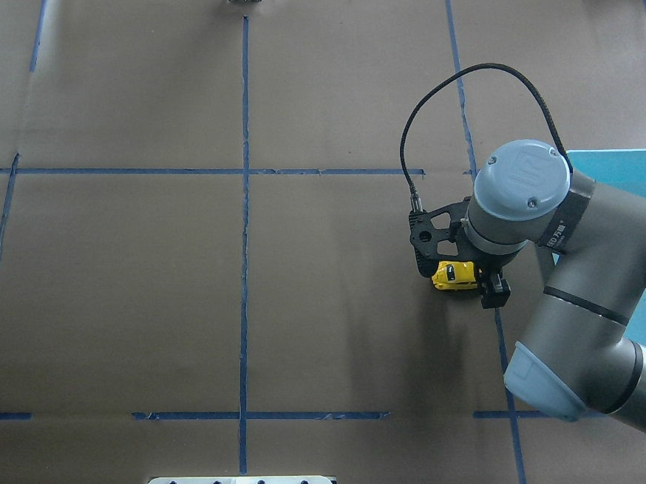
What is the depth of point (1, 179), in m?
0.89
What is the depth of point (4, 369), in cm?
77.7
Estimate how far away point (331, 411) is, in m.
0.76
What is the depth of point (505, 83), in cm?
97.0
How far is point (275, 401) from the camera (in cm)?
76.4
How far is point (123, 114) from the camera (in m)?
0.94
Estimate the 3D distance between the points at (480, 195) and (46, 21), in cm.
87.9
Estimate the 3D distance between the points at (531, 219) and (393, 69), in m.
0.57
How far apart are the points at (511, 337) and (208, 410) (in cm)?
47.5
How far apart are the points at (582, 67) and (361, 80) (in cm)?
42.2
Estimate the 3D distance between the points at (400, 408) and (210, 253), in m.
0.38
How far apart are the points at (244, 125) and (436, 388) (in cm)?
54.0
